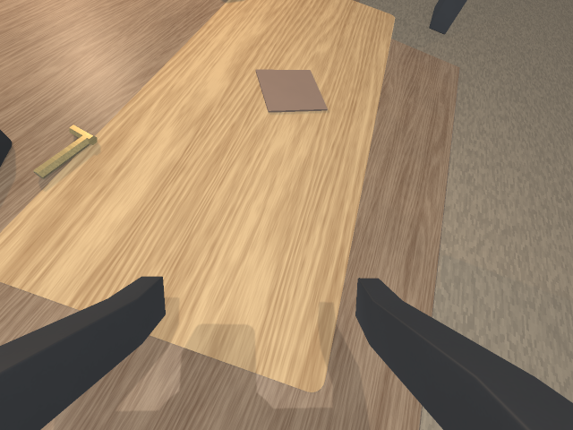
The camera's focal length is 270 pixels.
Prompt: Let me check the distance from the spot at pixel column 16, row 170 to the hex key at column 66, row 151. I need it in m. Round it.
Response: 0.04 metres

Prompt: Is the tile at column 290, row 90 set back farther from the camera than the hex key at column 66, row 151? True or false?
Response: True

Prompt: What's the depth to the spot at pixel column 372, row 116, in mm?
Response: 305 millimetres

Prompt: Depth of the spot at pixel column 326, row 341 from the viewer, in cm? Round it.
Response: 18 centimetres

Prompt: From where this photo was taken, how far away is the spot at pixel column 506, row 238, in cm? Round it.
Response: 114 centimetres

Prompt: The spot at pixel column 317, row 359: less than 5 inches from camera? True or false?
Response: False

